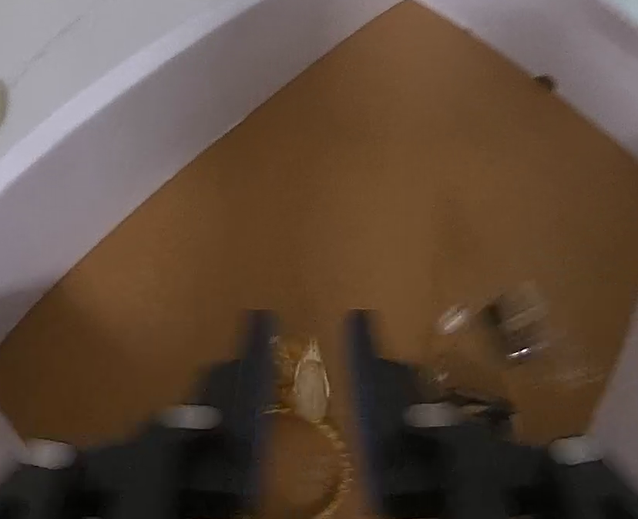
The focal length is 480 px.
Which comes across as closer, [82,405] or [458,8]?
[82,405]

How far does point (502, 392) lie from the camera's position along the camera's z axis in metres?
0.26

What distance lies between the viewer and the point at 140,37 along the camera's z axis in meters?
0.34

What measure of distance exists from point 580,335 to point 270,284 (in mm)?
203

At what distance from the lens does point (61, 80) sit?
309 mm

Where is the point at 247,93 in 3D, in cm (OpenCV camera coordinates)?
(-4.4, -10.2, 27.9)

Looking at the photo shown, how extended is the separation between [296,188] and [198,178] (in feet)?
0.20

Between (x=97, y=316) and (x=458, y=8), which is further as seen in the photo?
(x=458, y=8)

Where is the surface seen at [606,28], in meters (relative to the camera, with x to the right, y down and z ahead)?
(0.227, -0.171, 0.288)

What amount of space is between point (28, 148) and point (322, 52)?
0.23m

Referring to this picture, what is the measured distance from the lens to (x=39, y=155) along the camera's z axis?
0.16m

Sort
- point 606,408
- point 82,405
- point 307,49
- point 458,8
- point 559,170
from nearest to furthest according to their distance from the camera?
point 82,405 → point 606,408 → point 307,49 → point 559,170 → point 458,8

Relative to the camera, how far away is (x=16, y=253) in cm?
19.0

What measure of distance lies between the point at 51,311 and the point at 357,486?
18.7cm

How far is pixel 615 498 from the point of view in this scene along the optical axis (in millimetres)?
55

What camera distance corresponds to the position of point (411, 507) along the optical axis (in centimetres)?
6.8

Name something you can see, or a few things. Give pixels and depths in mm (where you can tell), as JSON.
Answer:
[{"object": "white-walled box", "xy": [125, 124], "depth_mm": 199}, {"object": "gold bangle", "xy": [317, 496]}]

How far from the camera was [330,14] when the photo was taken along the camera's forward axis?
11.44 inches
